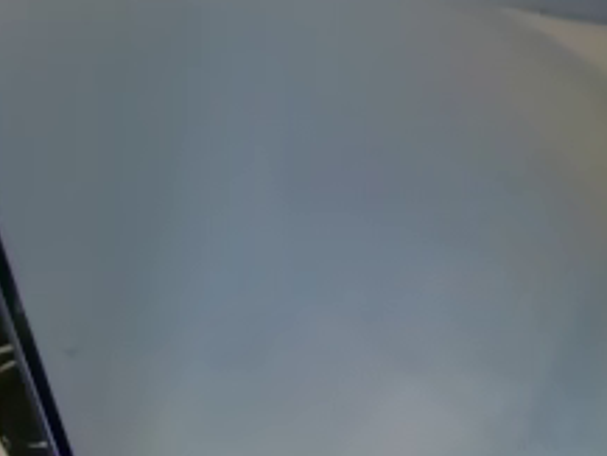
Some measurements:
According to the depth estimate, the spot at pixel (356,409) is 8 centimeters from the camera.
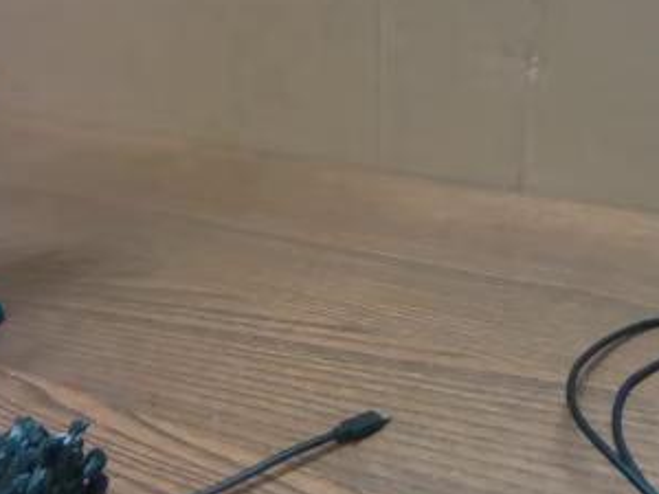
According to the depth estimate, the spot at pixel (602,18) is 55 centimeters from the camera.
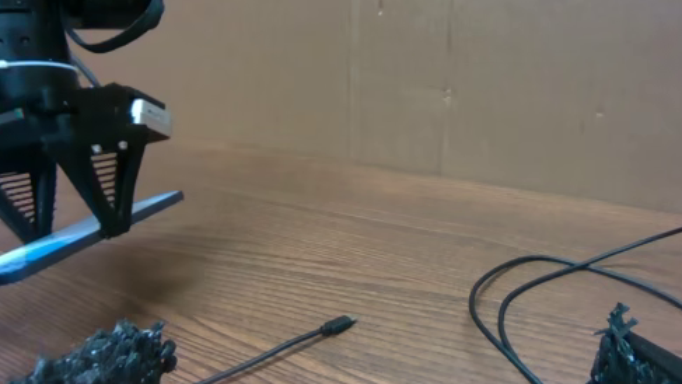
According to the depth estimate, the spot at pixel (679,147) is 50 centimeters from the camera.
